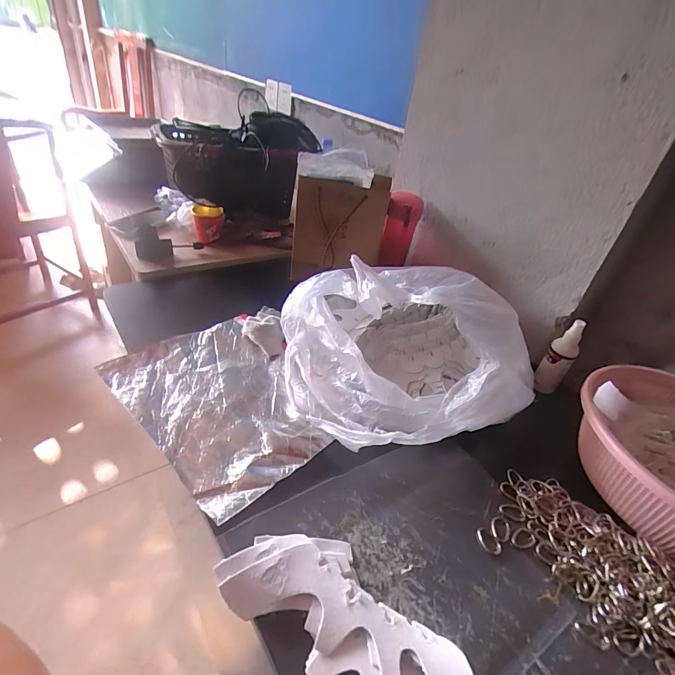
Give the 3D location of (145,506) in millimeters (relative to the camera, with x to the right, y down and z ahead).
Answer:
(-563, 497, 1146)

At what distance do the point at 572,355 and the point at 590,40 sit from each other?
0.447m

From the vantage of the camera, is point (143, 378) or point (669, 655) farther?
point (143, 378)

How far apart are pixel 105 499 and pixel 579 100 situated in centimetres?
145.2

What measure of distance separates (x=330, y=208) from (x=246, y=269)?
0.234 meters

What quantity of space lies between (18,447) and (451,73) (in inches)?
63.47

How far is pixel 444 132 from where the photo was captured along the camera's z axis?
0.757 m

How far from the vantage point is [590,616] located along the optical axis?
376 millimetres

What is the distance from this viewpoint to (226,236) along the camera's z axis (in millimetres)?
905

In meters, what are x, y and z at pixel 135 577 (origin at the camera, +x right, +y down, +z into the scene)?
(-0.523, 0.621, 1.014)

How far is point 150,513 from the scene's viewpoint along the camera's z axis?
1.134 m

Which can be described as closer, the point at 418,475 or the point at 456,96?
the point at 418,475

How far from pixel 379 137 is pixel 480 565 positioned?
99.1 cm

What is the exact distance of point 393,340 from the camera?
60.3 cm

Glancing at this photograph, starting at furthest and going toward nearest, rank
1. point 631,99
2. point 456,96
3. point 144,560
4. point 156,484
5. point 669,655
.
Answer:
1. point 156,484
2. point 144,560
3. point 456,96
4. point 631,99
5. point 669,655

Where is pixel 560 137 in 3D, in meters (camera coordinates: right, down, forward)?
(0.348, -0.312, 0.609)

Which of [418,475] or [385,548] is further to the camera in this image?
[418,475]

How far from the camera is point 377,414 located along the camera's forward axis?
51.1 centimetres

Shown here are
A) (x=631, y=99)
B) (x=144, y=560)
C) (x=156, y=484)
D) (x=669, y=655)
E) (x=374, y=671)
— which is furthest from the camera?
(x=156, y=484)

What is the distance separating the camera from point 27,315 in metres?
1.721

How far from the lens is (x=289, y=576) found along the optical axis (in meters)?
0.346

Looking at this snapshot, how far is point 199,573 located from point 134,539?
0.225 m

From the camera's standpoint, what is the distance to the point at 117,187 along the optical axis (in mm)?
1065
